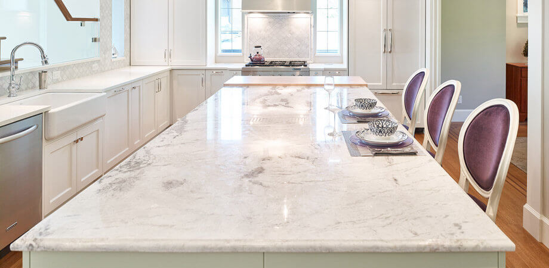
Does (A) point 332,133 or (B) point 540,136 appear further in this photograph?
(B) point 540,136

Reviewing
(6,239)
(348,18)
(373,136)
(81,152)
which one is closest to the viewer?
(373,136)

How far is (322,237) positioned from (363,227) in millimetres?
104

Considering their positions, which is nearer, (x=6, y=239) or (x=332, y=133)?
(x=332, y=133)

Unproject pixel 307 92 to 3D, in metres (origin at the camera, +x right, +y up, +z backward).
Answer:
(0.24, 0.31, -3.54)

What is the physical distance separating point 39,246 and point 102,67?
454 centimetres

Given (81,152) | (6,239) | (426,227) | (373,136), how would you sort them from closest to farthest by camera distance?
(426,227) < (373,136) < (6,239) < (81,152)

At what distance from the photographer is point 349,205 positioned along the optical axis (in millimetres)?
1205

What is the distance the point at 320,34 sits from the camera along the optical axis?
6.94 m

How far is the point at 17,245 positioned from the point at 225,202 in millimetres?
470

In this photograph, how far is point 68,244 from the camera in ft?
3.30

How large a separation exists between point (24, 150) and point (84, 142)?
3.03 feet

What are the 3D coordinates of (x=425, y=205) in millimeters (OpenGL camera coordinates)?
(372, -178, -1200)

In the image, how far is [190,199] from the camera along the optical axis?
125 cm

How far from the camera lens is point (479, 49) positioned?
655 cm

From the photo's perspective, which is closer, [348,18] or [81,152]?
[81,152]

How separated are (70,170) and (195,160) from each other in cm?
213

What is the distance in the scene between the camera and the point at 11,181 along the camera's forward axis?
2.56 m

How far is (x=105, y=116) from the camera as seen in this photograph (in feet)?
13.6

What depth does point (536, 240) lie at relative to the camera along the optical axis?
2.82 metres

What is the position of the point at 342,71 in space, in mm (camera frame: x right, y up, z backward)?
(849, 789, -6090)

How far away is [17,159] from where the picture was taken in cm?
263

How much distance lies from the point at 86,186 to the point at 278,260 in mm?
3071
